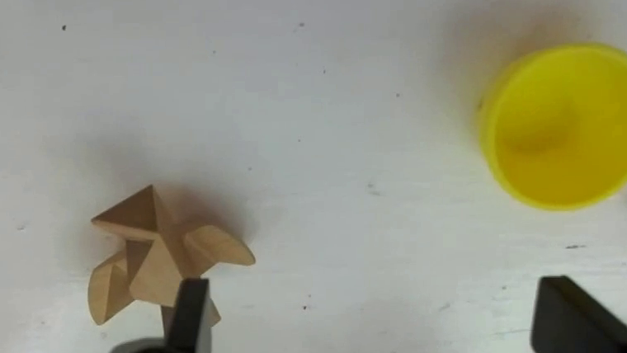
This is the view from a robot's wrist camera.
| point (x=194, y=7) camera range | 23 cm |
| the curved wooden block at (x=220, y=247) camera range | 24 cm |
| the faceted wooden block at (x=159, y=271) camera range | 23 cm |
